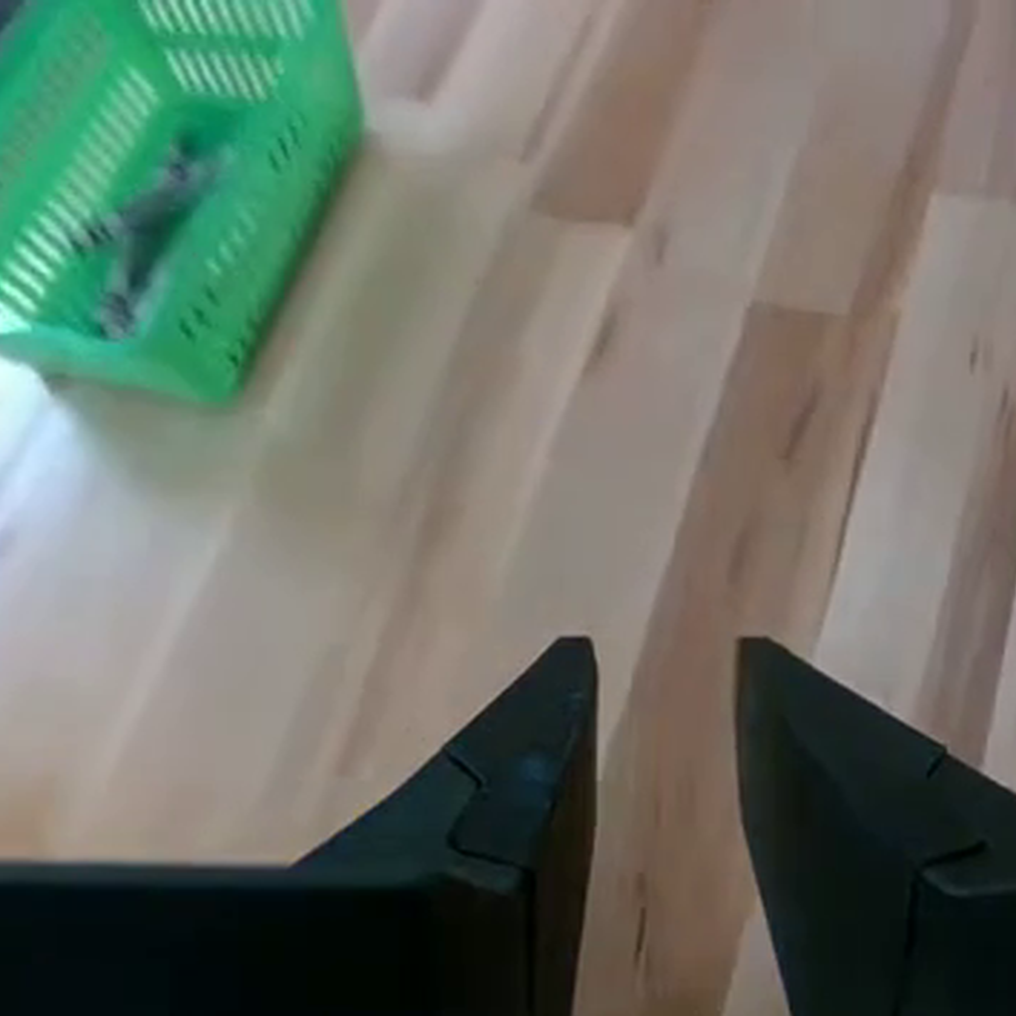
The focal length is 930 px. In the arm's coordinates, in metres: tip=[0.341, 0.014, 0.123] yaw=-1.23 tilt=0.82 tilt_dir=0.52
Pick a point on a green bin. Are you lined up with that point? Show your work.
Green bin: at (113, 76)
Going straight down, the gripper lands at: (735, 838)
Gap right in the image: about -0.204 m
Gap up in the image: about 0.268 m
Image right, in the arm's axes = (cos(yaw), sin(yaw)) = (cos(-1.23), sin(-1.23)) = (0.334, -0.942)
Image up, in the arm's axes = (-sin(yaw), cos(yaw)) = (0.942, 0.334)
Move = gap right * image right + gap up * image up = -0.204 * (0.334, -0.942) + 0.268 * (0.942, 0.334) = (0.184, 0.282) m
Target = tip + move = (0.341, 0.014) + (0.184, 0.282) = (0.525, 0.296) m
Distance to move = sqrt(0.184^2 + 0.282^2) = 0.337 m
Lined up (within 0.02 m)? 0.337 >= 0.02, so no
